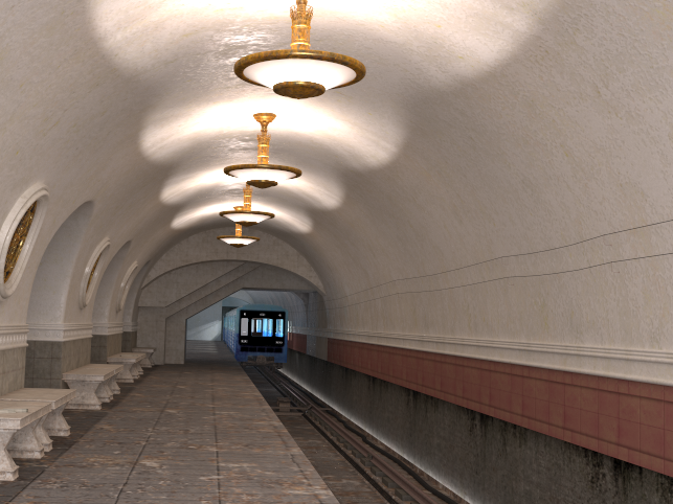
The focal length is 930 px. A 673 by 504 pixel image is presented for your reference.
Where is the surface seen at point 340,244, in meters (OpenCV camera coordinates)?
(0.08, -0.17, 19.98)

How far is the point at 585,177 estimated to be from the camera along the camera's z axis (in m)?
7.93

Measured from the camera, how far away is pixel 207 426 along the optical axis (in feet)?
38.5

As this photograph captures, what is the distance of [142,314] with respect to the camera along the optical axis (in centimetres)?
2720

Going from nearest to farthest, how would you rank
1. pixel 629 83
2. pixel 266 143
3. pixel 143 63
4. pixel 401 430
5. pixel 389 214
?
1. pixel 629 83
2. pixel 143 63
3. pixel 266 143
4. pixel 389 214
5. pixel 401 430

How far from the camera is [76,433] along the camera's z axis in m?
10.4

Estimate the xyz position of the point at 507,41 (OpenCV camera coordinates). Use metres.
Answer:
(1.30, -1.62, 7.27)

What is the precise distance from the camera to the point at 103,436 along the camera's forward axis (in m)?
10.3

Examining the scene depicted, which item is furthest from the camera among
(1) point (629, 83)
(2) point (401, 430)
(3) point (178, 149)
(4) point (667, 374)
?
(2) point (401, 430)

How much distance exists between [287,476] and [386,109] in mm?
4306

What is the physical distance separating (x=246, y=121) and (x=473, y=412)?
4.94m

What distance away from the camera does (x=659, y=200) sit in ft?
22.9

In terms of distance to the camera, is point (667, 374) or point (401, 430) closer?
point (667, 374)

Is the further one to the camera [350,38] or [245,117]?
[245,117]

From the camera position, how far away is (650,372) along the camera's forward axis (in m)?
7.51

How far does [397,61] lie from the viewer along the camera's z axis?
28.8ft

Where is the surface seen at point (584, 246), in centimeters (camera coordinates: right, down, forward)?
(221, -5, 851)

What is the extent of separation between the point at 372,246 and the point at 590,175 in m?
9.59

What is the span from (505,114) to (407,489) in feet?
21.3

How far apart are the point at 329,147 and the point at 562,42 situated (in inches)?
264

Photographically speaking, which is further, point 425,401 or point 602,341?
point 425,401

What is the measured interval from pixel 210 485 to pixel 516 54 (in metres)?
4.21

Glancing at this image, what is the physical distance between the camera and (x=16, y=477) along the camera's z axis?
24.3 ft
